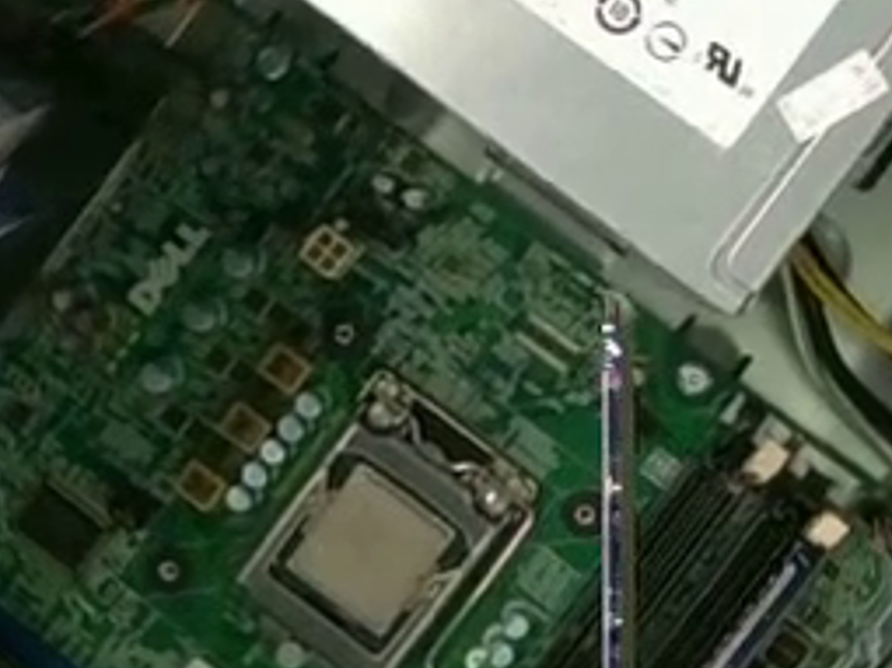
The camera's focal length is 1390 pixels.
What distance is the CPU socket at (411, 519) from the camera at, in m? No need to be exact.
Its depth is about 0.34 m.

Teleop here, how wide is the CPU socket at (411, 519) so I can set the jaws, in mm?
It's about 48 mm across.

